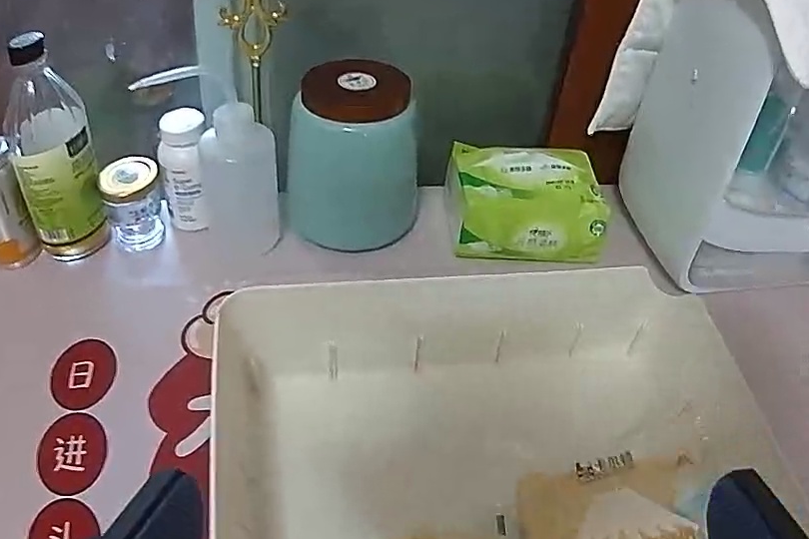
> Which way, right or left in the camera's view, would the teal canister move if kicked on the side turned toward the green tissue pack?
left
> If this photo were rotated 90 degrees counterclockwise, would the teal canister be below or above the green tissue pack?
below
